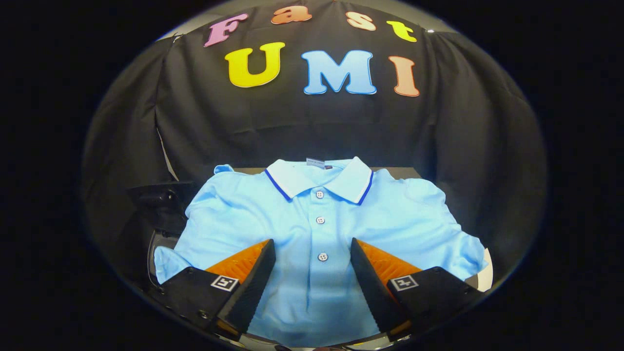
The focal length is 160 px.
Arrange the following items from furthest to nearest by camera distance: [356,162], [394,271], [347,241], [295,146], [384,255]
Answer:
[295,146], [356,162], [347,241], [384,255], [394,271]

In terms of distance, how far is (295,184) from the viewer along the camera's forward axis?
0.717ft

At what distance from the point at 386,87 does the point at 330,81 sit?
312 millimetres

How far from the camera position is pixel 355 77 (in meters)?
0.651

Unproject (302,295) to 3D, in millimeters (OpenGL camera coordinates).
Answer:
(-11, -112, -104)

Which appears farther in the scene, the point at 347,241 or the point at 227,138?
the point at 227,138

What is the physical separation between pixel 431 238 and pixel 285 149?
2.956 ft

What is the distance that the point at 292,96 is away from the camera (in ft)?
2.402

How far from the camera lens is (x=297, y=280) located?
117mm

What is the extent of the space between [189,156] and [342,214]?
3.346 ft

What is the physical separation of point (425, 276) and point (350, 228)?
0.112 m

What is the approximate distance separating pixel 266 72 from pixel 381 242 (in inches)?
37.29

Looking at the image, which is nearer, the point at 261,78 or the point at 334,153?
the point at 261,78

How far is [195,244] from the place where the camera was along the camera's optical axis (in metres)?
0.128

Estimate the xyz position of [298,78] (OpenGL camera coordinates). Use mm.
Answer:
(-93, 625, -664)

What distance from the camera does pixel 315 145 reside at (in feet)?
3.010

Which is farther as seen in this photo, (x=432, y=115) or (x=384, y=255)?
(x=432, y=115)

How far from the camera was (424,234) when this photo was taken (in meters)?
0.151

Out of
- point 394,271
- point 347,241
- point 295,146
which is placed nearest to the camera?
point 394,271

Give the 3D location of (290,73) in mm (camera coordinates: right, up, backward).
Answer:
(-134, 654, -646)

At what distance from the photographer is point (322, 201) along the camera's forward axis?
0.202 metres

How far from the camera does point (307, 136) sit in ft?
2.894

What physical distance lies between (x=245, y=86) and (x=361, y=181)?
2.857ft
